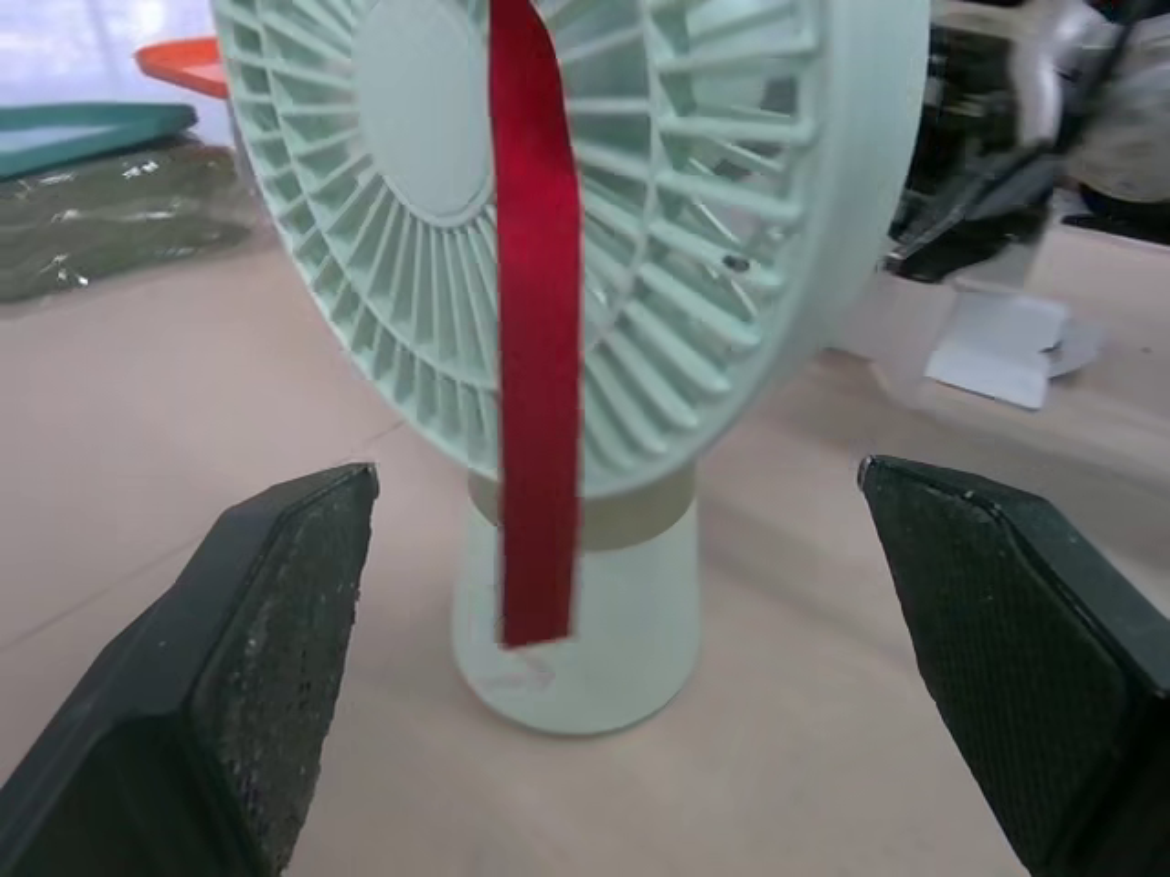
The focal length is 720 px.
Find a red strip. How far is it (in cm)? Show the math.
Pixel: (534, 439)
Endpoints: (502, 323), (579, 321)
Apparent size = sqrt((579 - 502)**2 + (323 - 321)**2) = 77 px
Actual size ~ 1.1 cm
Depth = focal length * actual size / apparent size = 720 * 1.1 / 77 = 10.3 cm
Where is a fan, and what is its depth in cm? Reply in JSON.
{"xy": [741, 128], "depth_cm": 8.8}
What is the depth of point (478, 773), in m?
0.216
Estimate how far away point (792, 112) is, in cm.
8.6
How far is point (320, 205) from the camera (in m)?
0.154
